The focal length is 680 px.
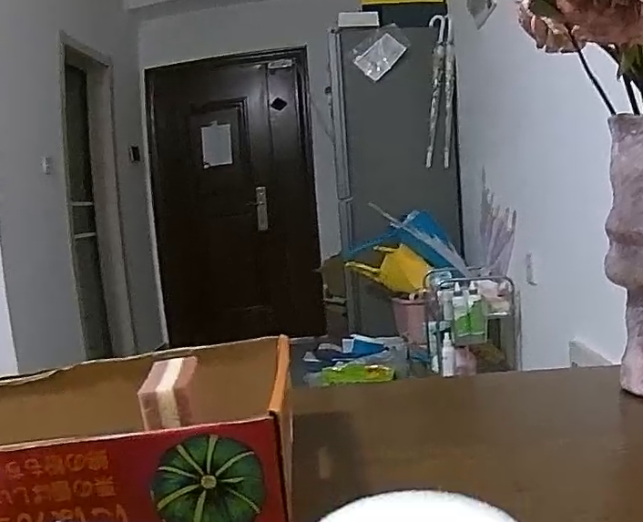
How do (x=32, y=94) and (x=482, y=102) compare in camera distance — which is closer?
(x=482, y=102)

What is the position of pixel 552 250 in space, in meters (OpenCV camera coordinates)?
(0.572, -0.042, 1.640)

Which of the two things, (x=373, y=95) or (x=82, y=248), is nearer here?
(x=373, y=95)

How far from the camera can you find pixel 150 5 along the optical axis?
4.583 metres

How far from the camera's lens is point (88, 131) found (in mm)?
4098

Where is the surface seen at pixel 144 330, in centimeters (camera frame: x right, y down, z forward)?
(-122.2, 43.4, 456.8)

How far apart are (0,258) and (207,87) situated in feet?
8.180

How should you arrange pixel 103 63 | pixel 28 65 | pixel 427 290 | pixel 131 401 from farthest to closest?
pixel 103 63, pixel 28 65, pixel 427 290, pixel 131 401

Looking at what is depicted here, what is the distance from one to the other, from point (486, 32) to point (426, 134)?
0.871 metres

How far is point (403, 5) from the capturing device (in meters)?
3.132

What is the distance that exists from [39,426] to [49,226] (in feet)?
9.737

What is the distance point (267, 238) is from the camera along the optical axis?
4.906m

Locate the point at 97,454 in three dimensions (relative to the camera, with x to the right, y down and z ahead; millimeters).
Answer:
(-114, 90, 316)

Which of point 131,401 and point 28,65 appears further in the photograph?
point 28,65

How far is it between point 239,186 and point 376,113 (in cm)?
198.1

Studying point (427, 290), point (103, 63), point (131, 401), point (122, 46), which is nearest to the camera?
point (131, 401)

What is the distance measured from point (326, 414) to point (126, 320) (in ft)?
12.388

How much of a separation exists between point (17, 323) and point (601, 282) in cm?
247.7

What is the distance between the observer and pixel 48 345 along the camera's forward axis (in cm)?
314.4

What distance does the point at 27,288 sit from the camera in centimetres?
298.2

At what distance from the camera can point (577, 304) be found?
4.798 feet

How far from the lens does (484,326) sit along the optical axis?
199.1 centimetres

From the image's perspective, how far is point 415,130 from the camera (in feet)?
10.116
